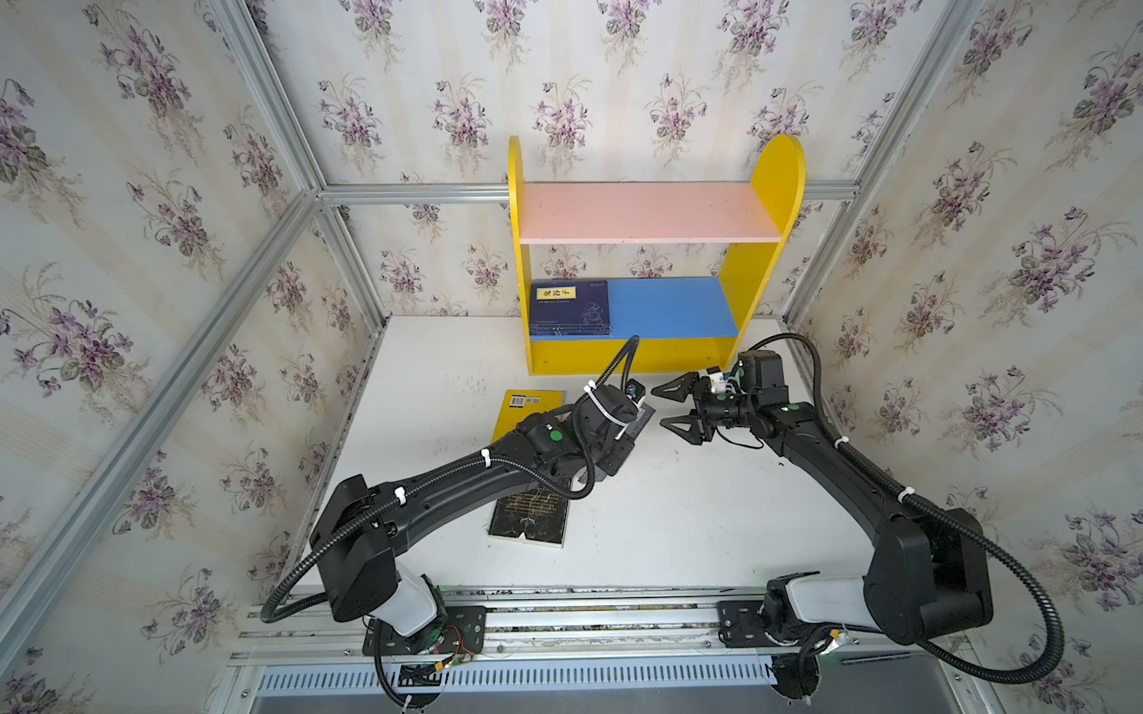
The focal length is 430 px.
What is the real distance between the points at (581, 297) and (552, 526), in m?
0.511
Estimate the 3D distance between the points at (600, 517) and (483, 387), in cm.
42.7
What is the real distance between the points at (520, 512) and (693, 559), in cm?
34.3
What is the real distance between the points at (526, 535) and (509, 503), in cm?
7.6
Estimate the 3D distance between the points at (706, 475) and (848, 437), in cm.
38.6
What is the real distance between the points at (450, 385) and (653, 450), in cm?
51.8
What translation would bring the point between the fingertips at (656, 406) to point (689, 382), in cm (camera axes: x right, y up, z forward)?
4.3, 5.0, -7.1
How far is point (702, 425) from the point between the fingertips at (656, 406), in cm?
9.9
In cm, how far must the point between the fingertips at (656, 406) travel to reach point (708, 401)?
10.8
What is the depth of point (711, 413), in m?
0.734
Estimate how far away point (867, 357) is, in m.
1.008
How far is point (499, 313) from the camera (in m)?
1.253
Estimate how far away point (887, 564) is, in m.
0.434
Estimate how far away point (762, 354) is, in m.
0.686
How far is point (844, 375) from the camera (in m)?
1.073
